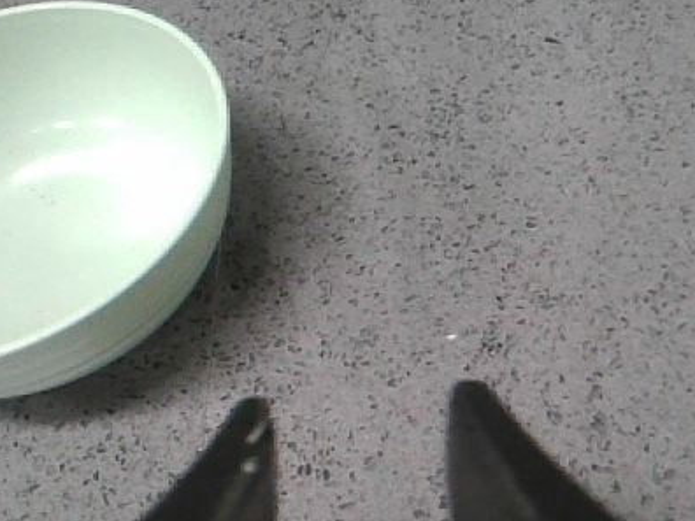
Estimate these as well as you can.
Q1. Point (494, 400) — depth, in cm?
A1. Estimated at 10.9 centimetres.

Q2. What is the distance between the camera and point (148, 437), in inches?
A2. Estimated at 9.7 inches.

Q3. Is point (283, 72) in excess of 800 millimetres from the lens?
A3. No.

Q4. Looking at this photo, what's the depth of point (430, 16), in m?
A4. That's 0.337 metres.

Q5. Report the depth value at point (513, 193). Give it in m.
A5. Estimated at 0.280 metres.

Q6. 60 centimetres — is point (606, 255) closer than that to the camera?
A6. Yes.

